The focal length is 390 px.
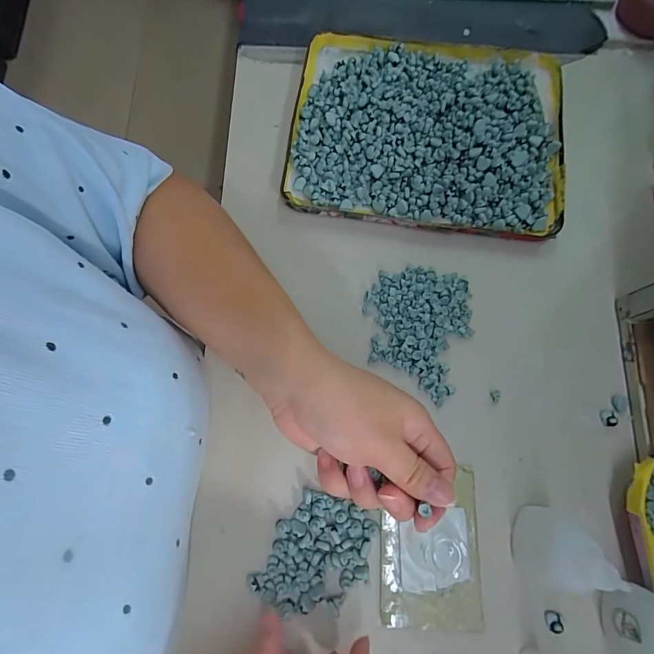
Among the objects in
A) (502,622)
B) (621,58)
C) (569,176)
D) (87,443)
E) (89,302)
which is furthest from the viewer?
(621,58)

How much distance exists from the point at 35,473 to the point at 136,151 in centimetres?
23.0

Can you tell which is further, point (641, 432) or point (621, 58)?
point (621, 58)

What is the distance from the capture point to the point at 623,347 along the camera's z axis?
0.32m

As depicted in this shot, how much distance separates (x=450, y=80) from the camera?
37.9 cm

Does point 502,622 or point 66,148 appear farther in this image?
point 502,622

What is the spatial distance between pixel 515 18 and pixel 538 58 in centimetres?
8.2

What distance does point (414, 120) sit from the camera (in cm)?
36.5

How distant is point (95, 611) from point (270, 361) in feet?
0.48

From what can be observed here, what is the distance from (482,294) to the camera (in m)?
0.34

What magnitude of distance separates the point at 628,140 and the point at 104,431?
0.51 m

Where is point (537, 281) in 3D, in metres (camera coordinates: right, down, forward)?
(0.182, -0.040, 0.342)

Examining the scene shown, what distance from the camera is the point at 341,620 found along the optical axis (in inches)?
10.61

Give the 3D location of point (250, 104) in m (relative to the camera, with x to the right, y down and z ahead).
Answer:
(-0.094, -0.274, 0.487)

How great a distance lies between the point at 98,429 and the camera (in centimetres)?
20.2

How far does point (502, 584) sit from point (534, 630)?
0.03m

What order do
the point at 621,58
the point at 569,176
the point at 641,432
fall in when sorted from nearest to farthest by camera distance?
the point at 641,432 < the point at 569,176 < the point at 621,58

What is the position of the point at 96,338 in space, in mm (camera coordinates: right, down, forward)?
(-124, 6, 212)

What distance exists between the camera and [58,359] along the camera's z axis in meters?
0.19

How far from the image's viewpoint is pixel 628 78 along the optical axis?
41.5 centimetres

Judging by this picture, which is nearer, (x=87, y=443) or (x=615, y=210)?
(x=87, y=443)

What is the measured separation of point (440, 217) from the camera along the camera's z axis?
0.35m

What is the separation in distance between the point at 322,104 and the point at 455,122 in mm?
125
